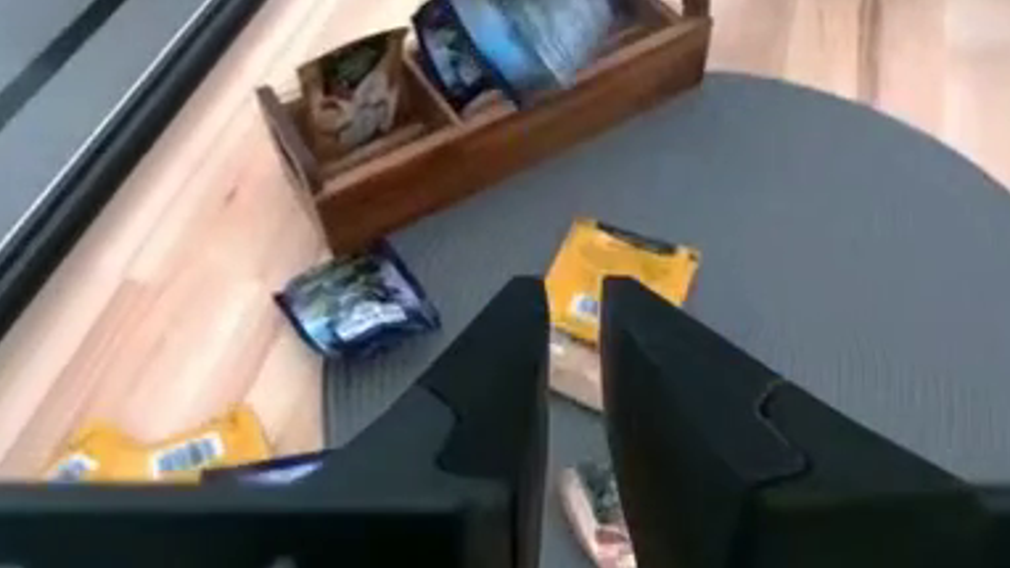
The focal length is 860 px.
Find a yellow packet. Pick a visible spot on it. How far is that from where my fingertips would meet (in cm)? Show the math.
Where the fingertips would meet: at (578, 321), depth ≈ 11.0 cm
Yellow packet: at (223, 442), depth ≈ 37.6 cm
Forward = object depth - fingertip depth = 37.6 - 11.0 = 26.6 cm
Right of the fingertips ≈ -13.1 cm
Down from the fingertips ≈ 10.0 cm
Total distance = √(forward² + right² + down²) = √(26.6² + (-13.1)² + 10.0²) = 31.3 cm
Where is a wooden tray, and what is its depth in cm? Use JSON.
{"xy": [448, 151], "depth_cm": 43.4}
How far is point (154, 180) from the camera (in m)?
0.484
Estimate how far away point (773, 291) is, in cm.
42.2
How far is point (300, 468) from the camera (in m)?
0.355
